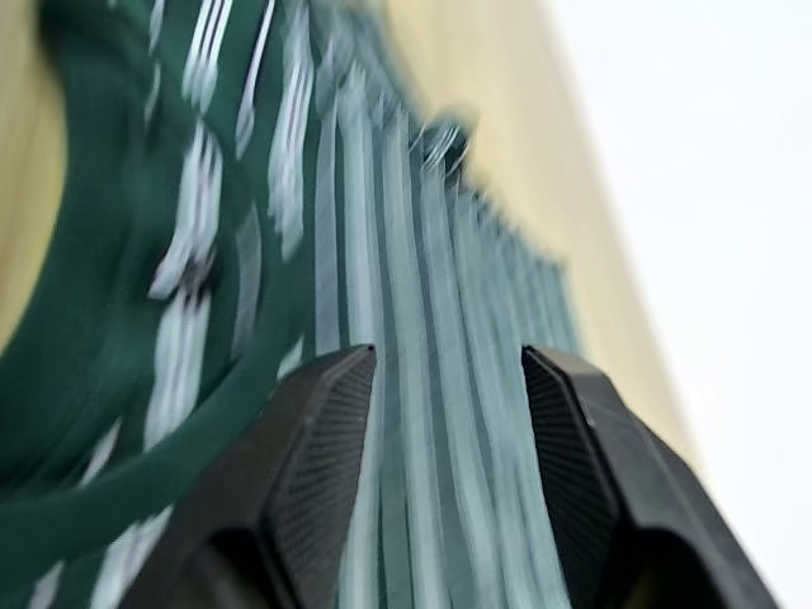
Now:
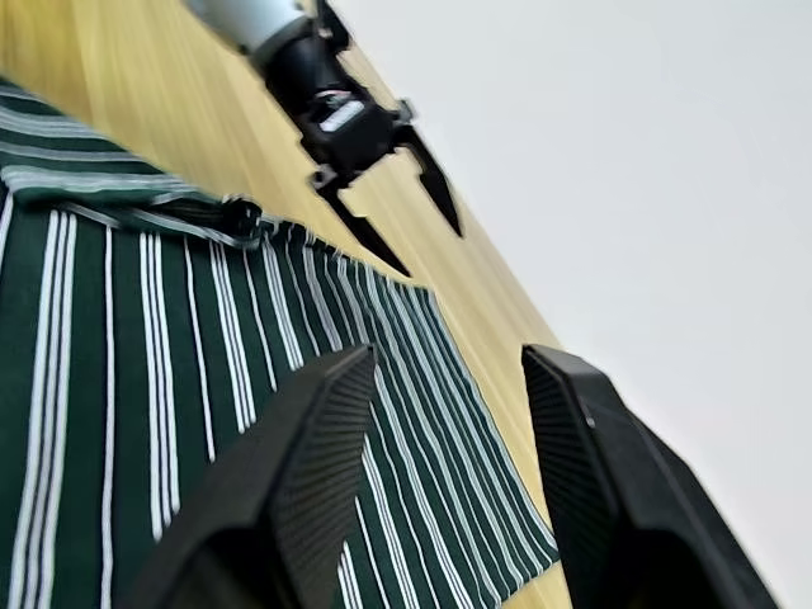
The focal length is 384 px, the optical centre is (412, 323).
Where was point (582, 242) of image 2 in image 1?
[756, 270]
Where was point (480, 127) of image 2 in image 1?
[668, 113]
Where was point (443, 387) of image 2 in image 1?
hidden
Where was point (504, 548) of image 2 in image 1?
hidden
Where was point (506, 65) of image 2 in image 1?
[721, 49]
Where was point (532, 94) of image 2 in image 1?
[744, 87]
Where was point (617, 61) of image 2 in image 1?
out of view
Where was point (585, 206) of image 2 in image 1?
[773, 229]
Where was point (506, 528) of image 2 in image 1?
hidden
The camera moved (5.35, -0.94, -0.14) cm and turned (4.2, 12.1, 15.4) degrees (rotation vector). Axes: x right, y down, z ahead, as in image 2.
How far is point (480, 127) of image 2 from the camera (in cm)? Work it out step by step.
Same point in image 1: (668, 113)
Lens distortion: small
Corrected for the turn = (668, 113) rotated by (-4.2, -12.1, -15.4) degrees = (507, 123)
Parallax in x = 507 - 480 = 27 px
Pixels from centre = 507 - 412 = 95 px
Depth = (focal length × move right - pixels from centre × move ahead) / parallax = (384 × 5.35 - 95 × (-0.14)) / 27 = (2054.4 - (-13.3)) / 27 = 2067.7 / 27 = 76.6 cm
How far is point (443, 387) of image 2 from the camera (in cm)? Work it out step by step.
Same point in image 1: hidden, so can't triangulate
Depth ≈ 40.1 cm
